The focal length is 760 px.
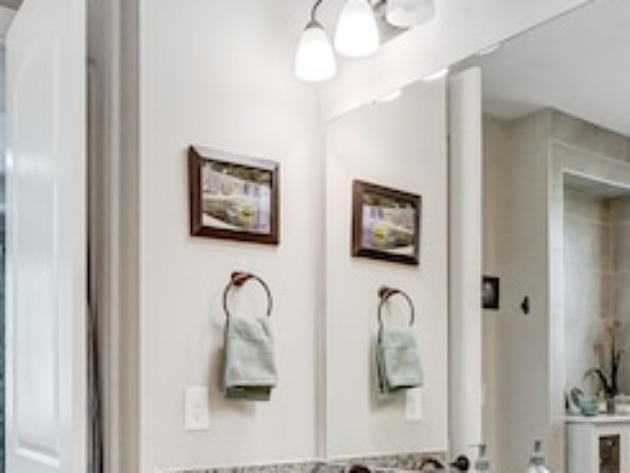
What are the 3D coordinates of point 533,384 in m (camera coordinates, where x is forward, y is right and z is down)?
(1.81, 0.53, 0.36)

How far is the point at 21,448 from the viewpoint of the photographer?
2.31 m

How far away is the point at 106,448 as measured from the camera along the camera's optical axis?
2175 mm

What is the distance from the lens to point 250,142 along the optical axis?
7.82 ft

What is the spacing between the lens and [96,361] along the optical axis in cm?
230

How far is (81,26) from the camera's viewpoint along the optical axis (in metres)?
2.04

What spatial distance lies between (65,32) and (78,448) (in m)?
1.07

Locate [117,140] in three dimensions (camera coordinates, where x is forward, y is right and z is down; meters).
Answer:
(2.29, -0.57, -0.27)

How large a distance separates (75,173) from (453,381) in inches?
44.6

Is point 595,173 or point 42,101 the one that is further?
point 42,101

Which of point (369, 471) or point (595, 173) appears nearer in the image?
point (595, 173)

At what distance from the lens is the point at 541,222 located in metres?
1.83

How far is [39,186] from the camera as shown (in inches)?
89.5

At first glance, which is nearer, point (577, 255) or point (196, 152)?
point (577, 255)

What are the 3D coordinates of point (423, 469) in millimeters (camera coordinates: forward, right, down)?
(2083, 308, 664)

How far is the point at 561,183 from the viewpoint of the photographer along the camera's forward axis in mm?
1797

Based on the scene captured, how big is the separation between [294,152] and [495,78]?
0.71 metres

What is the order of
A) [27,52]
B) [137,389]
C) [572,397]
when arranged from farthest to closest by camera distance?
[27,52]
[137,389]
[572,397]

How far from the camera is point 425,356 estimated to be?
2143 mm

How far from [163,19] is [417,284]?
3.40 ft

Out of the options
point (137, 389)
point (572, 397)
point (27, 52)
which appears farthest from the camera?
point (27, 52)

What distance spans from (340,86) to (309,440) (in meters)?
1.13

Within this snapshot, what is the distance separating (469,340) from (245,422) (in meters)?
0.71
